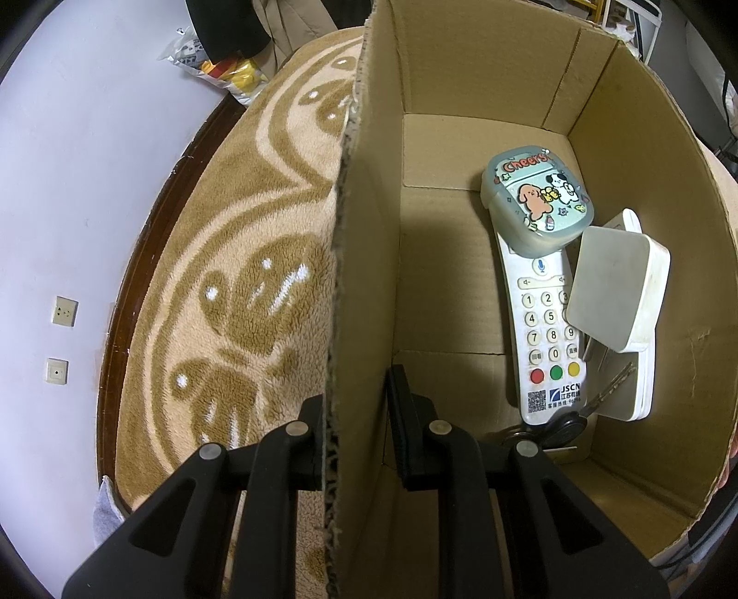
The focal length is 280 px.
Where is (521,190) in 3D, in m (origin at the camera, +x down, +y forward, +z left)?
(-0.052, 0.112, -0.074)

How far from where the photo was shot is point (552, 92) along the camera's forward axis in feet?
0.39

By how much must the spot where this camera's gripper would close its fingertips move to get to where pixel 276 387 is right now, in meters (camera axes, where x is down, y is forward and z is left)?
(0.020, 0.036, 0.055)

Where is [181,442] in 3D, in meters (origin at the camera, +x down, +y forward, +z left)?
(0.118, 0.178, 0.153)

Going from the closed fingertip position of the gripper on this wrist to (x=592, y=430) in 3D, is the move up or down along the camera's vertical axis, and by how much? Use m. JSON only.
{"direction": "down", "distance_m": 0.041}

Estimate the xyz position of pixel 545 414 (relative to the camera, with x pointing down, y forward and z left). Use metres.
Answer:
(0.057, 0.111, -0.089)

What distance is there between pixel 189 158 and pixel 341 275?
1.11 m

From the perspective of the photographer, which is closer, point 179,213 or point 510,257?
point 510,257

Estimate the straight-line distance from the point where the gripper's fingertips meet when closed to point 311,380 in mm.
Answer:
46

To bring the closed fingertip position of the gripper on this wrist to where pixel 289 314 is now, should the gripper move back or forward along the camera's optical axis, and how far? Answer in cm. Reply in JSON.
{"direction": "forward", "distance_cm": 4.8}

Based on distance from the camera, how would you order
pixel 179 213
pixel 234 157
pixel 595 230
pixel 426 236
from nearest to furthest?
pixel 595 230 → pixel 426 236 → pixel 234 157 → pixel 179 213

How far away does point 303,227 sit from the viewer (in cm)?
19.4

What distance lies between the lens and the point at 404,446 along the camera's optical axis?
0.07 m

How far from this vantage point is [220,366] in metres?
0.18

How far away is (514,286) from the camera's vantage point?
131 millimetres

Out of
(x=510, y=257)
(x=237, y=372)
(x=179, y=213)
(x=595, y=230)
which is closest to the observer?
(x=595, y=230)

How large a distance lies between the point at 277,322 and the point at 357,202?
0.14 m

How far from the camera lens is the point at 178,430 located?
181 millimetres

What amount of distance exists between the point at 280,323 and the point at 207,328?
68 mm

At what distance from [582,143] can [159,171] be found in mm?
1101

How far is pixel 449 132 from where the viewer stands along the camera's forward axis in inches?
6.58

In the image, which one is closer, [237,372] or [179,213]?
[237,372]

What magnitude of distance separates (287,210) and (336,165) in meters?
0.05

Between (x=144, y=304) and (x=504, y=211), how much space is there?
31.2 cm

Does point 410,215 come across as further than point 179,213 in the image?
No

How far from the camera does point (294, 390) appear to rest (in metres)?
0.16

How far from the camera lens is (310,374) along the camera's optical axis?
0.16m
